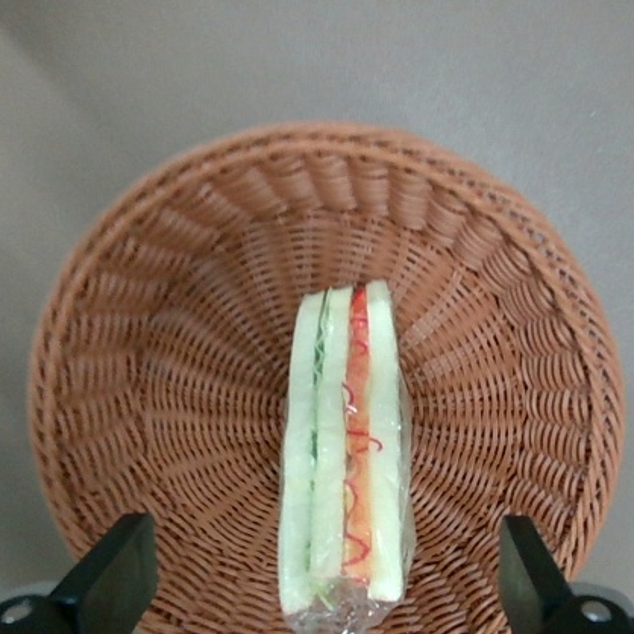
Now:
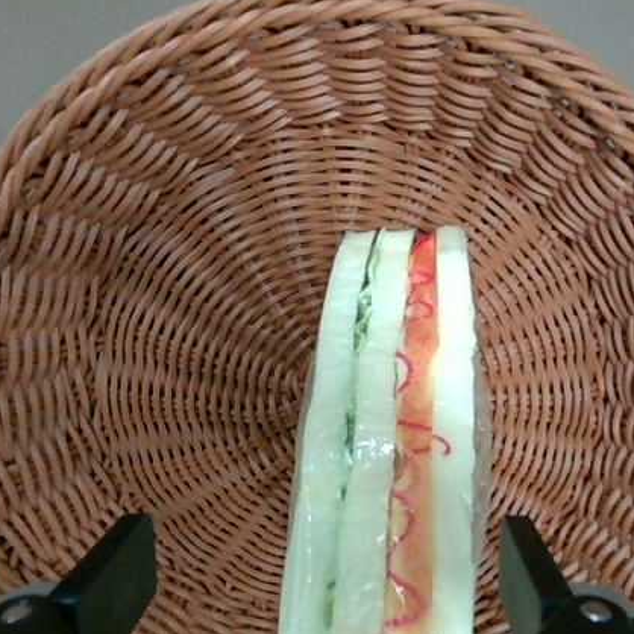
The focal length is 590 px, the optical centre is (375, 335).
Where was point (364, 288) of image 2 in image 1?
[319, 338]
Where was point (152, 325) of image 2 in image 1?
[178, 379]
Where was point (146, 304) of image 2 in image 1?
[171, 364]
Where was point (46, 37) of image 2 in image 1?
[70, 182]
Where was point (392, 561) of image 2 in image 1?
[347, 526]
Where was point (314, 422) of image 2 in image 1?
[290, 440]
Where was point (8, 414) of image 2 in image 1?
[88, 460]
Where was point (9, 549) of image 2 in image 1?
hidden
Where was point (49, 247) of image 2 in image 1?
[97, 339]
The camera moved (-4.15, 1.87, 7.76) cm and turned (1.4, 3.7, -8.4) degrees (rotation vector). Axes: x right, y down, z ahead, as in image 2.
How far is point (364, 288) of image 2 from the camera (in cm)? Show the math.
Match in image 1: (319, 338)
Lens distortion: small
Without the rotation = (319, 338) rotated by (-1.4, -3.7, 8.4) degrees = (279, 341)
Shift in x = 279 − 364 = -85 px
Pixels from centre = 279 − 375 = -96 px
Depth = (focal length × move right − pixels from centre × move ahead) / shift = (590 × (-4.15) − (-96) × 7.76) / (-85) = (-2448.5 − (-744.96)) / (-85) = -1703.54 / (-85) = 20.0 cm
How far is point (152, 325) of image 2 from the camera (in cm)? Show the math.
Match in image 1: (178, 379)
Lens distortion: small
Without the rotation = (178, 379) rotated by (-1.4, -3.7, 8.4) degrees = (129, 362)
Shift in y = 362 − 325 = 37 px
Pixels from centre = 362 − 335 = 27 px
Depth = (focal length × move down − pixels from centre × move ahead) / shift = (590 × 1.87 − 27 × 7.76) / 37 = (1103.3 − 209.52) / 37 = 893.78 / 37 = 24.2 cm
